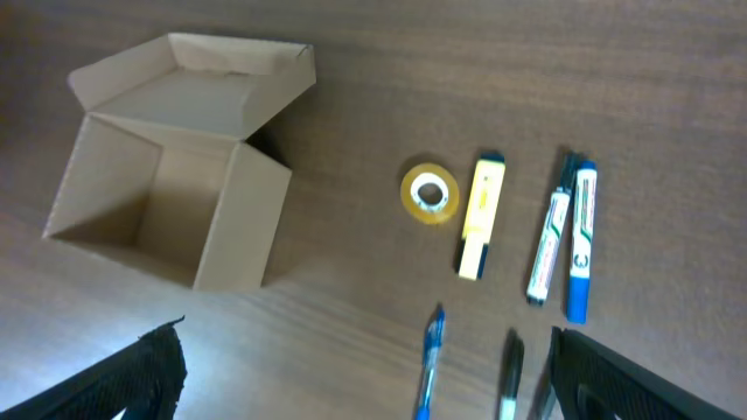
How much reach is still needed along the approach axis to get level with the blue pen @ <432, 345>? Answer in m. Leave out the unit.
0.193

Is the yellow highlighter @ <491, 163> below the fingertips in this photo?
No

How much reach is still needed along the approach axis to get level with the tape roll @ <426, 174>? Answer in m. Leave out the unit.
0.272

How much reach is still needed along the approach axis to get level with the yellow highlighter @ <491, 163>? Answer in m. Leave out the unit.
0.266

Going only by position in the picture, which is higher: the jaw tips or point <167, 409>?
The jaw tips

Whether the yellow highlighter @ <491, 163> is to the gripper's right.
Yes

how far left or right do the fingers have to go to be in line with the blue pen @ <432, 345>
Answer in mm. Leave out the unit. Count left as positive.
-56

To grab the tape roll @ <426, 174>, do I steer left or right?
right

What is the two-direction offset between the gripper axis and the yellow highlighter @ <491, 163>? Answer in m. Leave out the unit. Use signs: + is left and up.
(-0.111, -0.037)

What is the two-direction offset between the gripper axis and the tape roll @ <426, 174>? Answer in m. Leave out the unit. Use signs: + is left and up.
(-0.052, -0.050)

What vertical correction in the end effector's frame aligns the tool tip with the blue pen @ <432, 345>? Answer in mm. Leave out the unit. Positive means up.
-188

